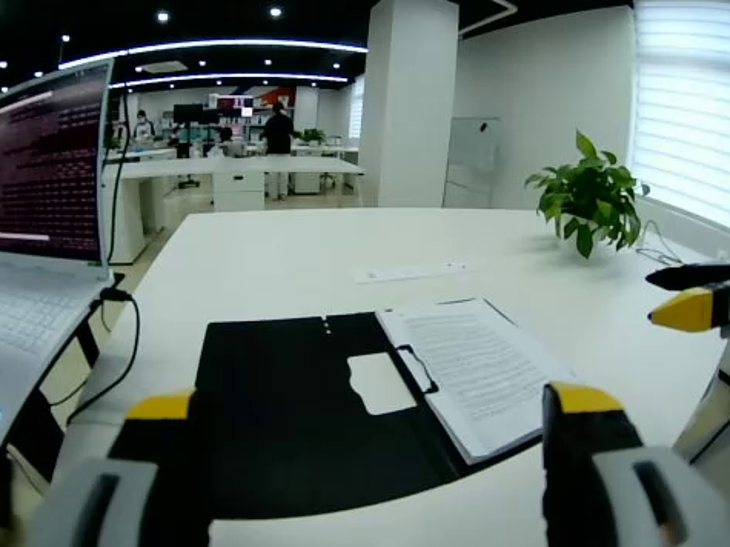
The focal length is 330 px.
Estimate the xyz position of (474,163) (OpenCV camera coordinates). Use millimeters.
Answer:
(1152, -1146, 3135)

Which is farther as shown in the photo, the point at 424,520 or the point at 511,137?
the point at 511,137

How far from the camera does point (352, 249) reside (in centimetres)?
81.7

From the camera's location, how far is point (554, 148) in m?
2.261

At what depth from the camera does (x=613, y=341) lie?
37.1cm

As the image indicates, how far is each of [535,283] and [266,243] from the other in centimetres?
71.0

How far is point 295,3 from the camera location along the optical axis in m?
2.867

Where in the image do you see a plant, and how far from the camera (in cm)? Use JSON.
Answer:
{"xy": [590, 189], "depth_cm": 68.0}

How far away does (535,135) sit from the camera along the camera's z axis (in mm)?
2405

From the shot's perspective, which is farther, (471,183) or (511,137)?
(471,183)

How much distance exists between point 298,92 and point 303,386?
22.202 feet

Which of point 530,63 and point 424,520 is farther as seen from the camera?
point 530,63

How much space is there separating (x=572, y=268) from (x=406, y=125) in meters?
2.405

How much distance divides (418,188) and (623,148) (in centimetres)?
186.8

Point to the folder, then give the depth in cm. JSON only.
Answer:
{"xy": [277, 398], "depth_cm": 36.3}

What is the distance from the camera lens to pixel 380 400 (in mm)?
350

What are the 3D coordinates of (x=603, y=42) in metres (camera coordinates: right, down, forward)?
(1.828, -1.715, 1.469)

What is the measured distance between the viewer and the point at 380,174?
109.09 inches

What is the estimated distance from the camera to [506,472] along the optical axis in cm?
24.3

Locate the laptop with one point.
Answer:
(33,229)
